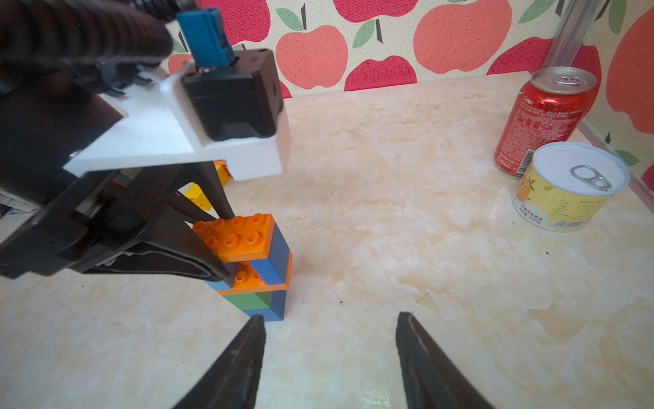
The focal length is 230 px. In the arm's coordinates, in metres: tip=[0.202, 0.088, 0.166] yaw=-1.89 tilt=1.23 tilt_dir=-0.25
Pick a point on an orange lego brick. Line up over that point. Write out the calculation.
Orange lego brick: pixel (239, 237)
Where the gripper would land: (362, 384)
Offset right in the image ≈ -0.072 m
Offset up in the image ≈ 0.065 m
Image right, in the arm's axes = (cos(yaw), sin(yaw)) = (cos(-1.89), sin(-1.89)) = (-0.314, -0.949)
Image up, in the arm's axes = (-sin(yaw), cos(yaw)) = (0.949, -0.314)
Move = offset right × image right + offset up × image up = -0.072 × (-0.314, -0.949) + 0.065 × (0.949, -0.314) = (0.084, 0.048) m
Target = tip + move = (0.202, 0.088) + (0.084, 0.048) = (0.286, 0.136) m
Distance to move = √(0.084² + 0.048²) = 0.097 m
Already lined up (within 0.02 m)? 0.097 ≥ 0.02, so no
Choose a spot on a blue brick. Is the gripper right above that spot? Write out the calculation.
Blue brick: pixel (271, 267)
Where the gripper would land: (362, 384)
Offset right in the image ≈ -0.054 m
Offset up in the image ≈ 0.053 m
Image right, in the arm's axes = (cos(yaw), sin(yaw)) = (cos(-1.89), sin(-1.89)) = (-0.314, -0.949)
Image up, in the arm's axes = (-sin(yaw), cos(yaw)) = (0.949, -0.314)
Move = offset right × image right + offset up × image up = -0.054 × (-0.314, -0.949) + 0.053 × (0.949, -0.314) = (0.067, 0.035) m
Target = tip + move = (0.202, 0.088) + (0.067, 0.035) = (0.269, 0.123) m
Distance to move = √(0.067² + 0.035²) = 0.076 m
Lined up (within 0.02 m)? 0.076 ≥ 0.02, so no
